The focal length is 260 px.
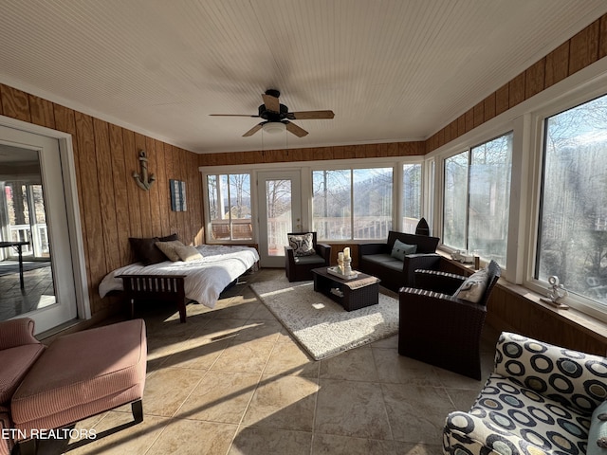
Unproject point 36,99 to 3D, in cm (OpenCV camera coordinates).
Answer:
(-262, -126, 251)

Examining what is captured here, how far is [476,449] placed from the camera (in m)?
0.91

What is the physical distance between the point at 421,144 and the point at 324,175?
1.89 meters

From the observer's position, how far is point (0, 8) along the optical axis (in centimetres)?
151

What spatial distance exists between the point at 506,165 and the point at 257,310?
10.6 ft

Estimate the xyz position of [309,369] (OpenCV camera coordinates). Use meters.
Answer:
(0.05, 1.17, 2.11)

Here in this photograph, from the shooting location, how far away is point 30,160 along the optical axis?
2578 millimetres

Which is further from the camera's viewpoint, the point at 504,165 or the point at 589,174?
the point at 504,165

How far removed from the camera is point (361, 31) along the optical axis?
5.88ft

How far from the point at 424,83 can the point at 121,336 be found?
349 cm

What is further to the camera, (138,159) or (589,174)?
(138,159)

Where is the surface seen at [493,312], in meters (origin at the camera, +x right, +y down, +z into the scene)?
(1.95, 0.87, 2.62)

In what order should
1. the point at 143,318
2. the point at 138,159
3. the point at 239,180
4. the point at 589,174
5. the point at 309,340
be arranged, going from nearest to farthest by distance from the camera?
1. the point at 589,174
2. the point at 309,340
3. the point at 143,318
4. the point at 138,159
5. the point at 239,180

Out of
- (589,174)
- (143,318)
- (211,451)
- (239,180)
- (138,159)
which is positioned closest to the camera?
(211,451)

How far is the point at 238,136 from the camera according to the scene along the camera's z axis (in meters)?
4.48

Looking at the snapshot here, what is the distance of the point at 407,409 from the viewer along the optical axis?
1686 mm

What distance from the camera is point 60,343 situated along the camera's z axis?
69.5 inches

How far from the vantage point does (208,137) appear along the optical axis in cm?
455

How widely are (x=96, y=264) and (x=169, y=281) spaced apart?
97cm

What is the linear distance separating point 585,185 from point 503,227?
0.90 m

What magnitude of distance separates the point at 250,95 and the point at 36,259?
281cm

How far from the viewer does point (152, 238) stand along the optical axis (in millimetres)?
3879

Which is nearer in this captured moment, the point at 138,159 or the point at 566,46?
the point at 566,46
